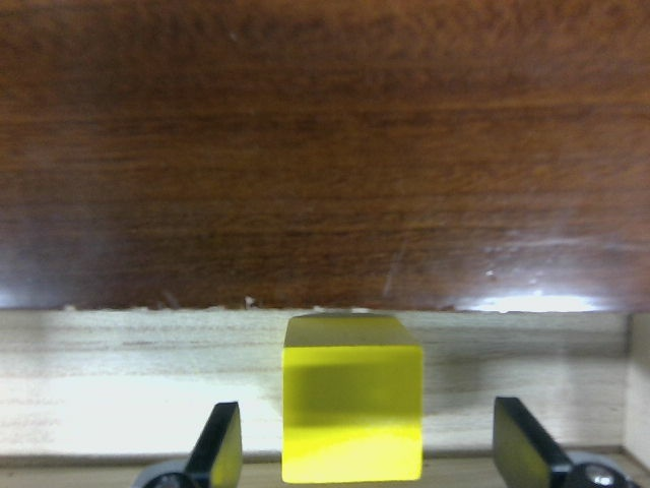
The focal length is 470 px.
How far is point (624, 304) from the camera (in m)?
0.13
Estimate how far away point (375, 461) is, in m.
0.17
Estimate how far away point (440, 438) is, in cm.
21.9
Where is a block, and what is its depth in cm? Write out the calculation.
Position in the image: (350, 366)
Edge pixels: (283, 398), (421, 398)
Span in the image = 421 - 283 = 138 px
Physical span ~ 4.8 cm
Distance from the camera = focal length * physical span / span in the image = 470 * 4.8 / 138 = 16.3 cm
